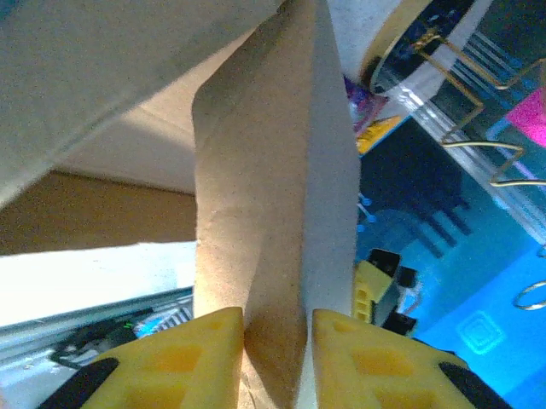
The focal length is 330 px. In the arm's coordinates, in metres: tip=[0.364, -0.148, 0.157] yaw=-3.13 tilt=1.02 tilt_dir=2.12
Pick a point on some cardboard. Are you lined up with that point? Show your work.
Cardboard: at (277, 168)
Going straight down, the gripper lands at: (277, 325)
Offset right in the image ≈ 0.029 m
Offset up in the image ≈ 0.004 m
Image right, in the arm's axes = (cos(yaw), sin(yaw)) = (cos(-3.13), sin(-3.13)) = (-1.000, -0.012)
Image up, in the arm's axes = (-sin(yaw), cos(yaw)) = (0.012, -1.000)
Move = offset right * image right + offset up * image up = 0.029 * (-1.000, -0.012) + 0.004 * (0.012, -1.000) = (-0.029, -0.004) m
New position = tip + move = (0.364, -0.148) + (-0.029, -0.004) = (0.335, -0.152) m
Distance to move = sqrt((-0.029)^2 + (-0.004)^2) = 0.029 m
Lined up (within 0.02 m)? 0.029 >= 0.02, so no
